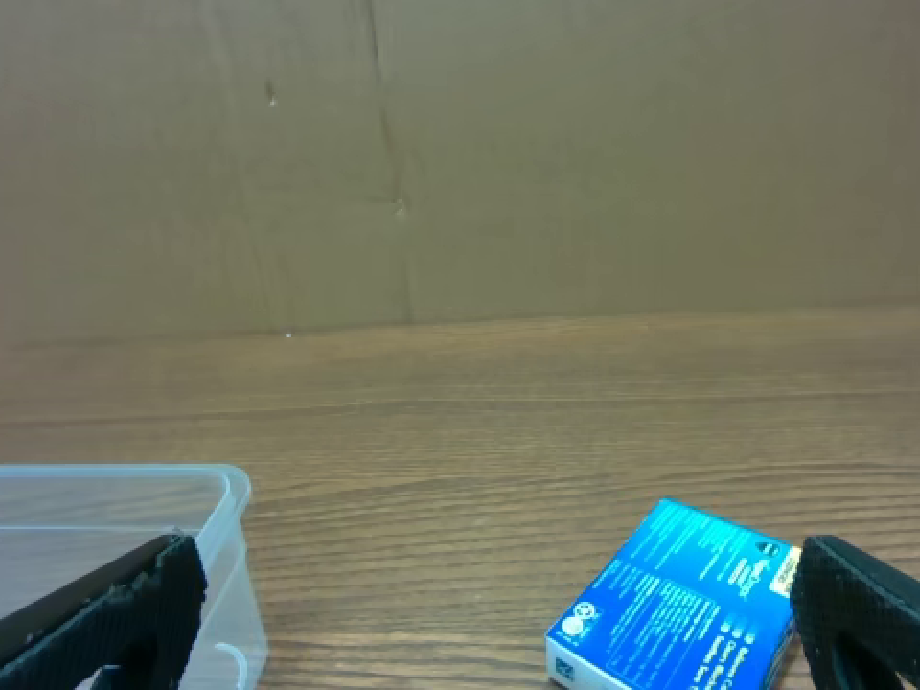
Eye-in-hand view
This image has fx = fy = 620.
In the wrist camera view, aligning the jaws with the blue box at pixel (679, 620) takes a move of 8.1 cm right and 14.7 cm down.
In the gripper's forward direction, the gap from the tips to the blue box at pixel (679, 620) measures 12.0 cm.
